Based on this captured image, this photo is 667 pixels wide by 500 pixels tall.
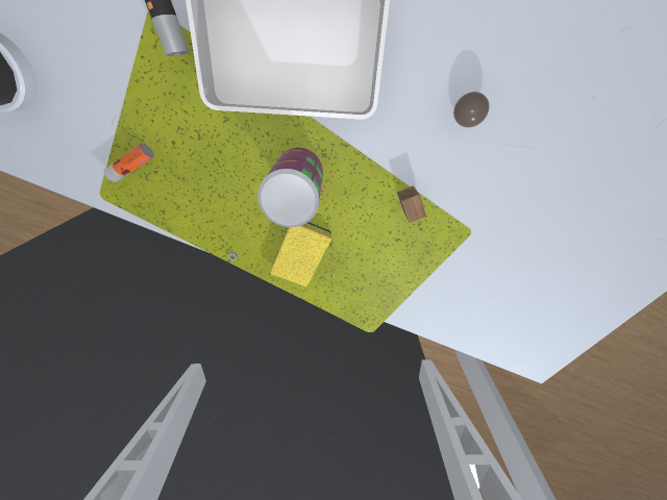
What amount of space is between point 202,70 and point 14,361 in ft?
1.97

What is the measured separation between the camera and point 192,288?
823mm

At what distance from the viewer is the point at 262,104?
14.61 inches

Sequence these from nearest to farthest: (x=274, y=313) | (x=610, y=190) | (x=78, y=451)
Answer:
(x=610, y=190) → (x=78, y=451) → (x=274, y=313)

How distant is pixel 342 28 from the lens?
0.33 meters

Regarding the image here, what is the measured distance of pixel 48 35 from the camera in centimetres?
34.0

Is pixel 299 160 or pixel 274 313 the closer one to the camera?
pixel 299 160

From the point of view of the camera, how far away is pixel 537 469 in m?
1.05

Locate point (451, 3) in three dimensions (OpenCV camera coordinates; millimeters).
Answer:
(131, -274, 324)

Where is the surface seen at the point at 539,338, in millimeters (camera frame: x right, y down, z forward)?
(410, 175, 579)

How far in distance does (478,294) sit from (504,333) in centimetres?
12.4

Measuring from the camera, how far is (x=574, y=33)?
0.34 meters

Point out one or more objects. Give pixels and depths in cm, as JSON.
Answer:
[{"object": "ball", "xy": [471, 109], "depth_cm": 34.2}, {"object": "block", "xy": [412, 204], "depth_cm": 40.0}, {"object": "sponge", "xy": [300, 253], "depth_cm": 45.3}, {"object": "battery", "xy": [167, 27], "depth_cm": 31.4}, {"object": "can", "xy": [292, 189], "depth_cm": 30.3}, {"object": "tray", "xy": [290, 55], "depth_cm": 34.5}]

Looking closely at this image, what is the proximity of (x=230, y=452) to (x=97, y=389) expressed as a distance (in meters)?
0.27

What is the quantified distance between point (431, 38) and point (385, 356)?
2.861 ft

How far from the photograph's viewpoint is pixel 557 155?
1.327 ft

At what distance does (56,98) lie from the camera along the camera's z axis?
37.2 cm

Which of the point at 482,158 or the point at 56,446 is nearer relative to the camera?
the point at 482,158
